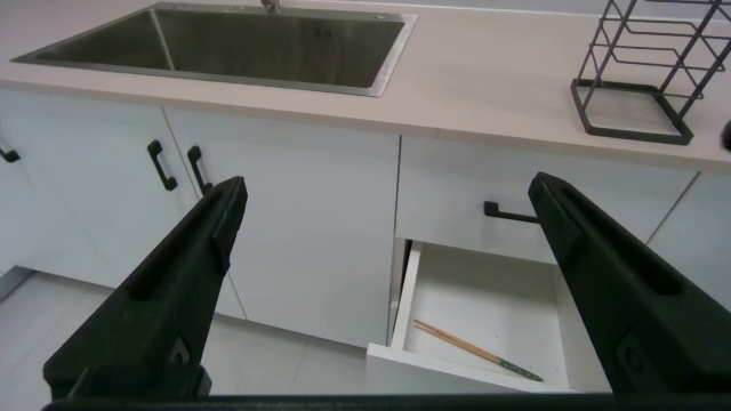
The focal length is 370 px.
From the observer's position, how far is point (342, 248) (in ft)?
2.358

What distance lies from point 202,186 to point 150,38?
0.539m

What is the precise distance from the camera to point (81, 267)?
3.328 feet

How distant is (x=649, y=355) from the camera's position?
0.077 m

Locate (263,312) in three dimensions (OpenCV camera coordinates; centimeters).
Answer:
(-25.1, 25.0, 94.0)

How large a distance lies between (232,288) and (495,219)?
630mm

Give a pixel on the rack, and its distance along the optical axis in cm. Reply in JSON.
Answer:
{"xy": [637, 69], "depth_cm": 66.2}

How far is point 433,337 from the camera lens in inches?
28.18

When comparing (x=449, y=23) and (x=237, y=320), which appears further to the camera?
(x=237, y=320)

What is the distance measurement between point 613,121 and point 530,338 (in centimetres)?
42.3

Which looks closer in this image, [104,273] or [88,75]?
[88,75]

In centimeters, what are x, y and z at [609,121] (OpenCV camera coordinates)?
(33.0, -12.2, 50.1)

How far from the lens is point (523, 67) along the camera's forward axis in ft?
2.138

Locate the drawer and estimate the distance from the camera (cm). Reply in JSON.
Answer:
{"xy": [486, 308], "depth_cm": 76.4}

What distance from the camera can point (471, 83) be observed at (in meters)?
0.603

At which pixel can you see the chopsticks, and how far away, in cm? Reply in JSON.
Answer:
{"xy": [474, 351], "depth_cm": 69.6}

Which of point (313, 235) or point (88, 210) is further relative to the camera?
point (88, 210)

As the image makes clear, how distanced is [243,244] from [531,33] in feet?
2.462

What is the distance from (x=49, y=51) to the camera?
2.375 feet

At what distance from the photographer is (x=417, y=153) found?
544 millimetres
